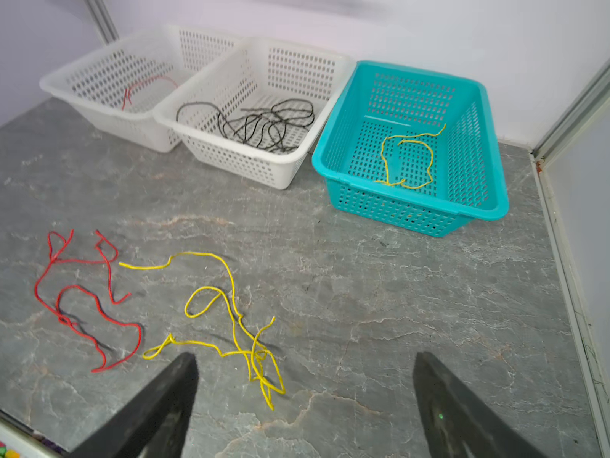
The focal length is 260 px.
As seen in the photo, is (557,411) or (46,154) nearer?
(557,411)

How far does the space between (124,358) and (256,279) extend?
0.583 ft

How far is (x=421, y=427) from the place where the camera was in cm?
28.7

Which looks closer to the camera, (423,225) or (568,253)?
(423,225)

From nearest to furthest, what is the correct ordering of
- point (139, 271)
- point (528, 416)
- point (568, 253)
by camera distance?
point (528, 416)
point (139, 271)
point (568, 253)

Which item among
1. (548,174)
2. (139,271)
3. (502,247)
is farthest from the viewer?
(548,174)

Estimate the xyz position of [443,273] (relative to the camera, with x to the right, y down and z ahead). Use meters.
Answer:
(0.208, 0.062, 0.389)

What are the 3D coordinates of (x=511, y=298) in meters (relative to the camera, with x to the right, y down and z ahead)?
(0.295, 0.092, 0.371)

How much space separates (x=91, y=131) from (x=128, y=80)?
140mm

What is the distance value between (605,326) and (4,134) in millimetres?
1111

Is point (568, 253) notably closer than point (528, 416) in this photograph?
No

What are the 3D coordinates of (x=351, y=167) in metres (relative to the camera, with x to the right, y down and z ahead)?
(0.092, -0.114, 0.505)

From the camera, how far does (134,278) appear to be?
1.214 ft

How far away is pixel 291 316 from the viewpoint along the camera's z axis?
13.70 inches

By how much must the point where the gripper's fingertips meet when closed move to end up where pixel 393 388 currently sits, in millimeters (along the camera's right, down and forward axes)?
(105, 127, 211)

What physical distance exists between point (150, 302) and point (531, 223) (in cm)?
62.1

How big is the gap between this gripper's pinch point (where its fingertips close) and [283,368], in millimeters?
245

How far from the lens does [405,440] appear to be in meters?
0.281

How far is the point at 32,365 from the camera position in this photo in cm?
30.9

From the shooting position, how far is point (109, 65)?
54.8 cm

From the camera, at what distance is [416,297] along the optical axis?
36.7 centimetres

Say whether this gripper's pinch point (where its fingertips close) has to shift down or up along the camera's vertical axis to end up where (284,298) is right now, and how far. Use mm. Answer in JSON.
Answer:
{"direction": "down", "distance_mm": 42}

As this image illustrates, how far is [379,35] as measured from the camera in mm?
539

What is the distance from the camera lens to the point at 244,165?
16.72 inches

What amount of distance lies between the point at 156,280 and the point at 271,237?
17.4 cm

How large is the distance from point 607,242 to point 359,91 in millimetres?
485

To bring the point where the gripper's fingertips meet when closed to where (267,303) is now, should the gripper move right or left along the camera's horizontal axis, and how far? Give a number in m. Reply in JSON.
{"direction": "left", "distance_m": 0.050}
